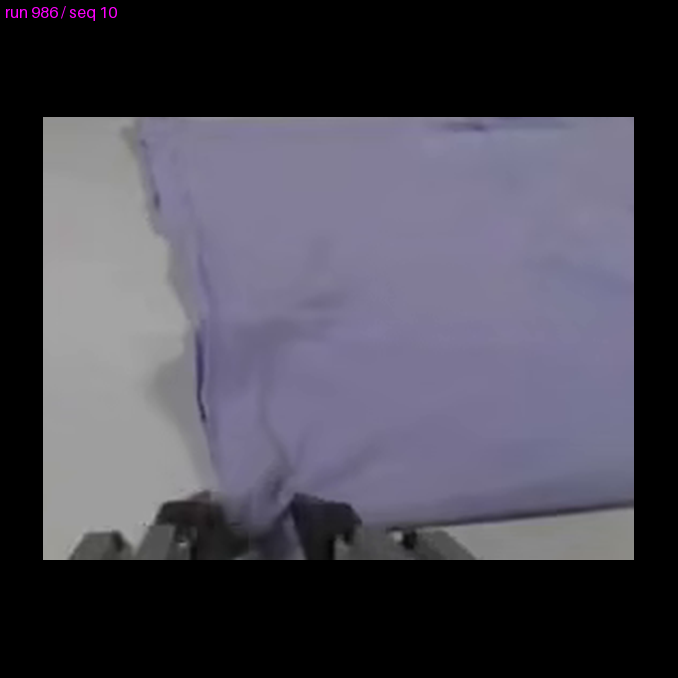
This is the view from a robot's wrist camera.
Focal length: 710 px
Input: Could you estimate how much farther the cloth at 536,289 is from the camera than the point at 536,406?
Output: Around 8.5 cm.
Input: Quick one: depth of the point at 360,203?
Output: Around 45.5 cm.
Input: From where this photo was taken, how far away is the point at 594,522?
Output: Around 26.2 cm.
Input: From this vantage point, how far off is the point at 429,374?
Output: Around 31.5 cm.
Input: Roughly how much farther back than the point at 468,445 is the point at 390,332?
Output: Around 5.7 cm.
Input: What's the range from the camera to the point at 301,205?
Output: Around 44.1 cm.
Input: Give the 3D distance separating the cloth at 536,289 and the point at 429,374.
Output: Around 10.9 cm.
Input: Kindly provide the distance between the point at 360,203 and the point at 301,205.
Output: Around 4.0 cm.
